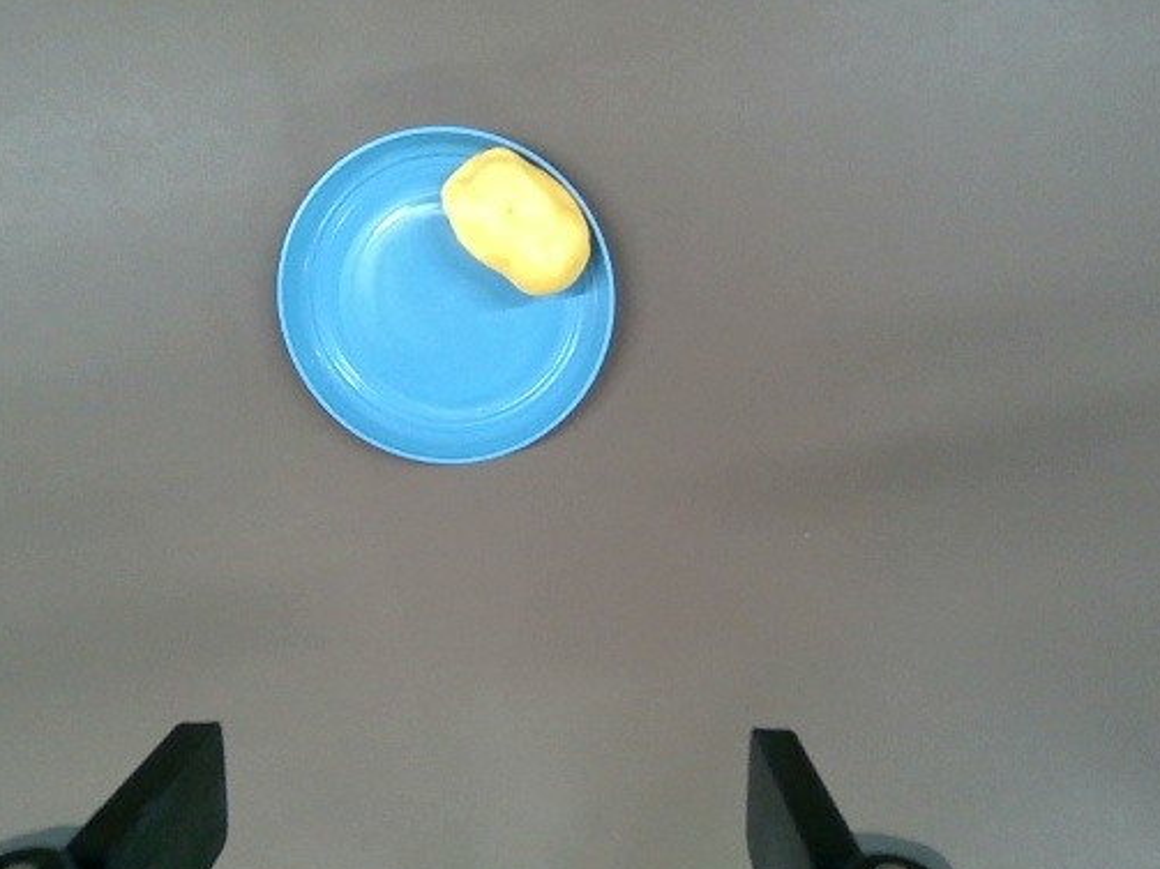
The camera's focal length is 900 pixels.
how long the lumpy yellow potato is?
Tip to tip, the lumpy yellow potato measures about 8.7 centimetres.
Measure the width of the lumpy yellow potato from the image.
The estimated width of the lumpy yellow potato is 6.2 centimetres.
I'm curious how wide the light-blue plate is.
The real-world width of the light-blue plate is close to 20.3 centimetres.
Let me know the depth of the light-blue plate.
From the viewpoint of this photo, the light-blue plate is 55.7 centimetres away.
